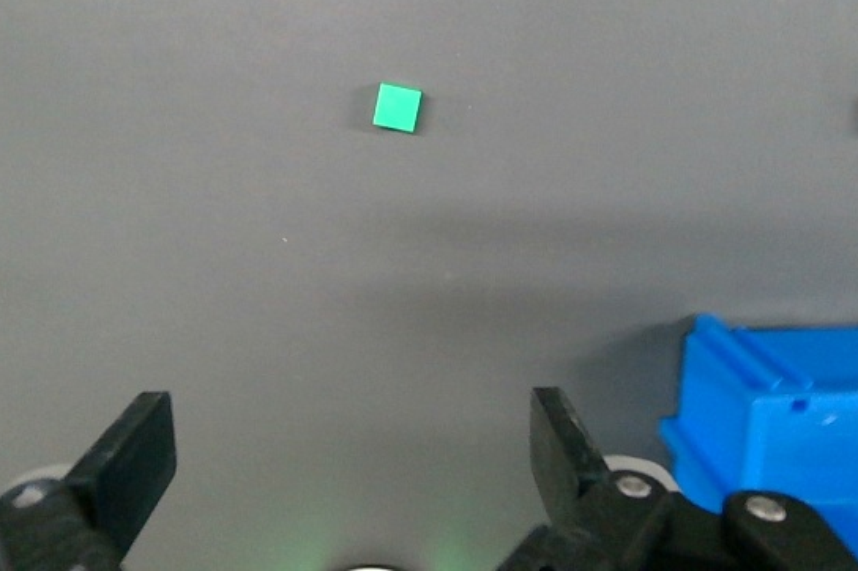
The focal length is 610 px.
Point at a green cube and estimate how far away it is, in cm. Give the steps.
Location: (398, 109)
Edges: (392, 130), (402, 87)
Span in pixels = sqrt((402 - 392)^2 + (130 - 87)^2) = 44 px
Physical span: about 3.7 cm
Depth = focal length * physical span / span in pixels = 610 * 3.7 / 44 = 51.3 cm
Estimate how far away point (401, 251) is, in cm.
58.4
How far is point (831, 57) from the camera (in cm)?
53.9
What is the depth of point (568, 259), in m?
0.585
